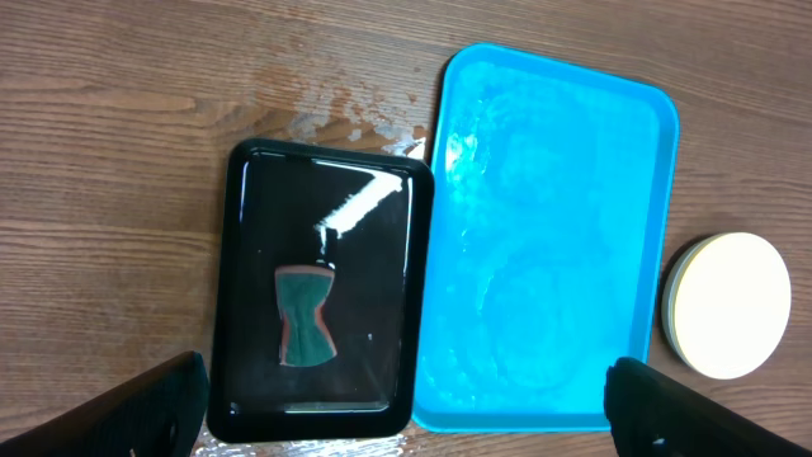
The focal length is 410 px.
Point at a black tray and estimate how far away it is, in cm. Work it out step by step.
Position in the image: (374, 305)
Edge pixels: (219, 287), (420, 307)
Apparent span = √((420 − 219)² + (307 − 287)²) = 202 px
Actual span ≈ 19.2 cm
Distance from the camera = focal length × actual span / apparent span = 410 × 19.2 / 202 = 39.0 cm
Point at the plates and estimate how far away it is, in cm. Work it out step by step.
Position in the image: (725, 305)
Edge pixels: (725, 232), (725, 378)
Apparent span = 378 − 232 = 146 px
Actual span ≈ 18.7 cm
Distance from the camera = focal length × actual span / apparent span = 410 × 18.7 / 146 = 52.5 cm
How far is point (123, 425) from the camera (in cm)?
6.8
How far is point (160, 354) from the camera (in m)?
0.378
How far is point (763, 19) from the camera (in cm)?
53.9
